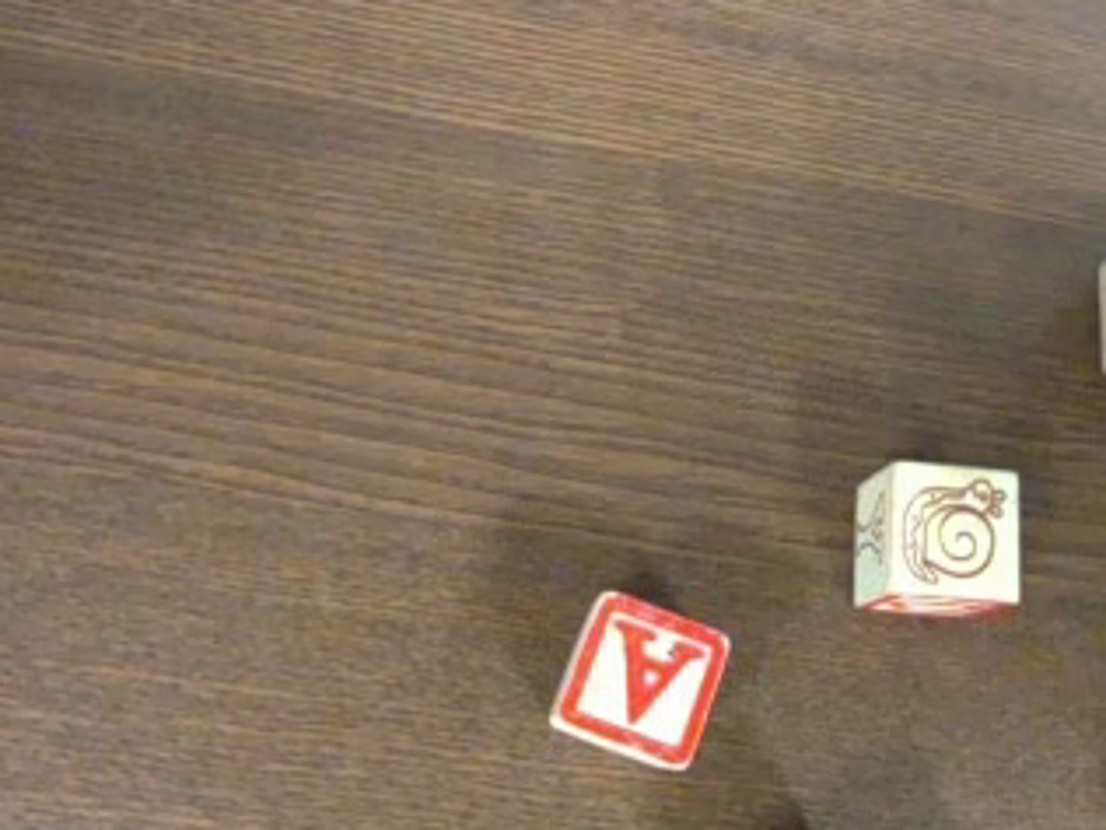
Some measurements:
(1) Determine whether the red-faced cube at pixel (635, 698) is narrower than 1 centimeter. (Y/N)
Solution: N
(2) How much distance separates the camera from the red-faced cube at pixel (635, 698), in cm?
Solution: around 24.1 centimeters
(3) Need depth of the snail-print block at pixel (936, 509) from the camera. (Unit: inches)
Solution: around 10.2 inches
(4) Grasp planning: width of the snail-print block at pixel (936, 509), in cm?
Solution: around 3.7 centimeters
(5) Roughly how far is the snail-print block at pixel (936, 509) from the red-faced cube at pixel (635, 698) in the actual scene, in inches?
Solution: around 3.2 inches
